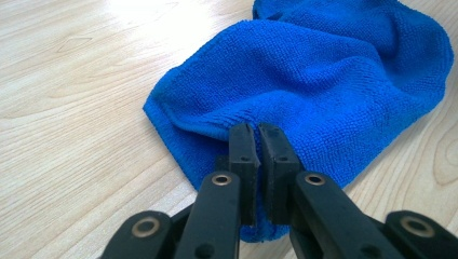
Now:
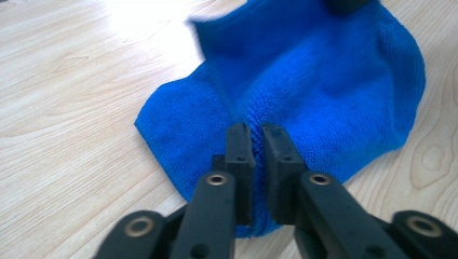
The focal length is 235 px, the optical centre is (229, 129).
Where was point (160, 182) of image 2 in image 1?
[168, 170]
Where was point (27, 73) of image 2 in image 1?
[27, 53]
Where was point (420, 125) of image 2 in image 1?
[443, 118]
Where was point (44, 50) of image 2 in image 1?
[45, 29]
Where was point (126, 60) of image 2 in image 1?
[132, 43]
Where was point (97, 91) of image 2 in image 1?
[101, 73]
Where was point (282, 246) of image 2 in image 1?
hidden
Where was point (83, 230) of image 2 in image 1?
[87, 218]
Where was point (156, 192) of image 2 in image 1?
[164, 180]
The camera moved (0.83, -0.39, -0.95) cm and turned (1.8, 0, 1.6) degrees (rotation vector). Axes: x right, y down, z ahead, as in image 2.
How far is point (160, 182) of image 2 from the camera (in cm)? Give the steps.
Same point in image 1: (168, 170)
Lens distortion: small
With the camera's turn undone = (168, 170) rotated by (-1.8, 0, -1.6) degrees = (169, 179)
Disparity in x = 169 − 160 = 9 px, too small to triangulate
Depth by eye ≈ 15.3 cm
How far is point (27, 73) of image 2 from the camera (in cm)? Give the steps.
Same point in image 1: (27, 53)
Lens distortion: small
With the camera's turn undone = (27, 53) rotated by (-1.8, 0, -1.6) degrees = (27, 67)
Disparity in y = 67 − 73 = -6 px, too small to triangulate
Depth by eye ≈ 21.7 cm
